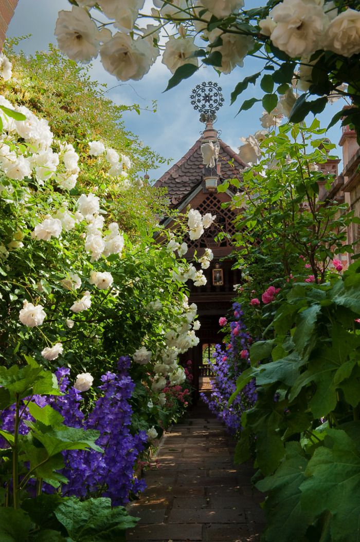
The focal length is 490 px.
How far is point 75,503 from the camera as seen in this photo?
146cm

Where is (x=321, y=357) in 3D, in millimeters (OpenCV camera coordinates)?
(364, 224, 1261)

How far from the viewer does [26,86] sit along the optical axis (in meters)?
4.28

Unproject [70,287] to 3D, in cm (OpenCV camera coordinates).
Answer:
(-61, 9, 271)

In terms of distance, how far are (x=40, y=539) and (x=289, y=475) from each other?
0.67 metres

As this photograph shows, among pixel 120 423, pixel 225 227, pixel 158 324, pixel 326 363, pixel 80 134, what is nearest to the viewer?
pixel 326 363

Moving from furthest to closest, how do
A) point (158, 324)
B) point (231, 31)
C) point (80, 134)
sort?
point (80, 134) > point (158, 324) > point (231, 31)

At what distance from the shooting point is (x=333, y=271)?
14.4 ft

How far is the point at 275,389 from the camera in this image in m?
1.41

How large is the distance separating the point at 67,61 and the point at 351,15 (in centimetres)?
448

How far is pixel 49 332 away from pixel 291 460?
1.92 meters

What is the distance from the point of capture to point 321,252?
12.2 ft

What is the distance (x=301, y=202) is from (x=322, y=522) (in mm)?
2624

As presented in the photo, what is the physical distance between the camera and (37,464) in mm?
1436

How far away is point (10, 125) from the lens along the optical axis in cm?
239

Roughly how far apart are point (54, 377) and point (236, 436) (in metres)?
5.13

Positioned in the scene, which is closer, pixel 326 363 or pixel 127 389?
pixel 326 363

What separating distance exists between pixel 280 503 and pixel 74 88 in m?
4.40

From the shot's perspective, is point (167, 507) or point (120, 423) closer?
point (120, 423)

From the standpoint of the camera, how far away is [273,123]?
1.94 meters

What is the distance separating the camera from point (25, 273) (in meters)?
2.62

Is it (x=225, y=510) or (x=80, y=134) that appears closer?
(x=225, y=510)

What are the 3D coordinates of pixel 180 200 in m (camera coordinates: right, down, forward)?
(0.02, -1.50, 10.46)
